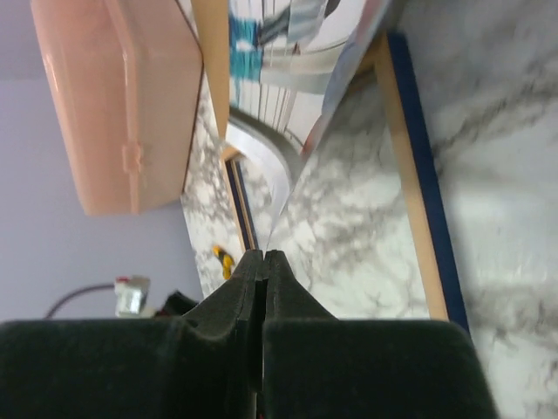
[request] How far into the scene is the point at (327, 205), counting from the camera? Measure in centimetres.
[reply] The depth is 34.3cm.
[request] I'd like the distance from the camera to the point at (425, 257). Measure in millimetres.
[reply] That's 229mm.
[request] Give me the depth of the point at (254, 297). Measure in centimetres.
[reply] That's 9.0cm.
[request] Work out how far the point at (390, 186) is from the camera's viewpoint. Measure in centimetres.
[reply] Maybe 26.8cm.
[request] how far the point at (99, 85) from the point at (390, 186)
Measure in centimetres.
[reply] 43.8cm
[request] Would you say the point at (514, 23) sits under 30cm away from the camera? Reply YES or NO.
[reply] YES
